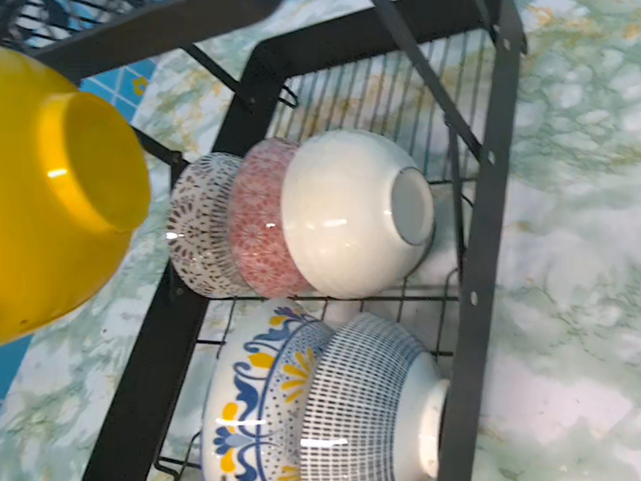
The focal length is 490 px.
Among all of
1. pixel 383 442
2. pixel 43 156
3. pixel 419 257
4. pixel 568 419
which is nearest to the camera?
pixel 43 156

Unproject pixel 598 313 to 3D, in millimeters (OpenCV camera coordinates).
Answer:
(178, 44, 282)

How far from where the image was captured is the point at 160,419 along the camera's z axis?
0.47m

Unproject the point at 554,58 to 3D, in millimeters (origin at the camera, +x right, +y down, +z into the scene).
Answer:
(199, -145, 381)

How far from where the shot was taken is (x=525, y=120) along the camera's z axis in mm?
373

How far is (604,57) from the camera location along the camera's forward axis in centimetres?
35.1

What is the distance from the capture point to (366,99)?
49.5 centimetres

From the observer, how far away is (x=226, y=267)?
0.41 metres

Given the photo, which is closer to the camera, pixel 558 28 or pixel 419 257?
pixel 419 257

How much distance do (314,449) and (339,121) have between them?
332 mm

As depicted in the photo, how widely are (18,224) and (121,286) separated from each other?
0.44 meters

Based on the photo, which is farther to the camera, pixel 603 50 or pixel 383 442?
pixel 603 50

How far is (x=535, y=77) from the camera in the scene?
0.39 m

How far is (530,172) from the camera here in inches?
13.88

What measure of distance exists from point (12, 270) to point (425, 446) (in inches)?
7.43

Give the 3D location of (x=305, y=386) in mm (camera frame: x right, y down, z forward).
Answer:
(-5, 78, 292)

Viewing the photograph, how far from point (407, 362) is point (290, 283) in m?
0.13

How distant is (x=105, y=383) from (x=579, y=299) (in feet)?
1.53

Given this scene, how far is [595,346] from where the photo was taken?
27.6 cm

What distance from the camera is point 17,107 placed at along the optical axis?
19.7cm

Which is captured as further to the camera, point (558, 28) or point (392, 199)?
point (558, 28)

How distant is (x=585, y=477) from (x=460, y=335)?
0.10m

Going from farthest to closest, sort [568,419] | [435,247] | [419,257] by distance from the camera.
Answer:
1. [435,247]
2. [419,257]
3. [568,419]
